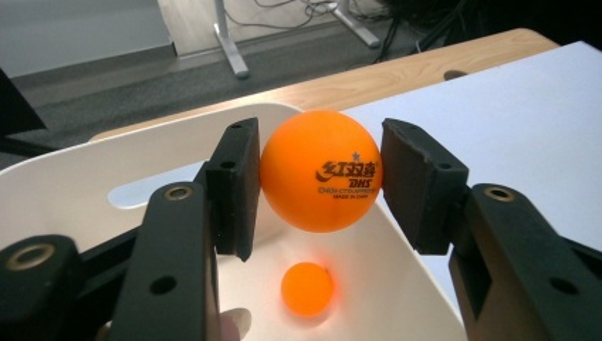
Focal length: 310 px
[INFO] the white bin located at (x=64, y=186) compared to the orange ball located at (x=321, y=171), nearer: The orange ball
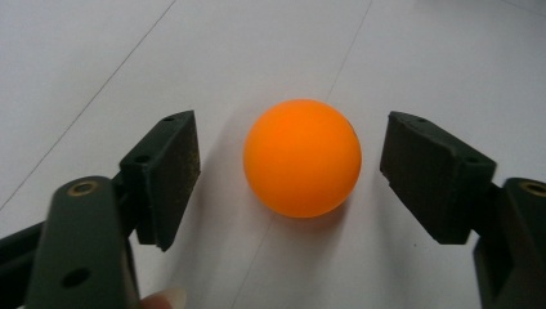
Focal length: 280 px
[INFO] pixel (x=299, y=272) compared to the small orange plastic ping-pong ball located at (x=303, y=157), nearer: The small orange plastic ping-pong ball located at (x=303, y=157)
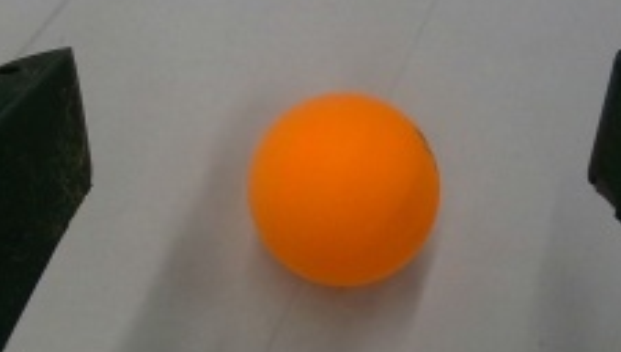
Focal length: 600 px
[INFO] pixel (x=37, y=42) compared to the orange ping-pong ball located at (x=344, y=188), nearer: The orange ping-pong ball located at (x=344, y=188)
